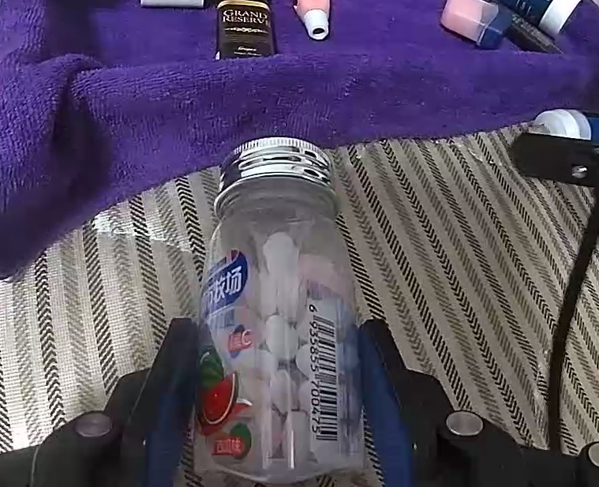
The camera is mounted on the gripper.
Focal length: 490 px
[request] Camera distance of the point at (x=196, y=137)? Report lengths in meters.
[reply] 0.144 metres.
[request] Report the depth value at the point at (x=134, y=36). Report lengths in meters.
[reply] 0.176 metres.
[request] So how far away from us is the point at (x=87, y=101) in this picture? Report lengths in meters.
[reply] 0.115 metres.
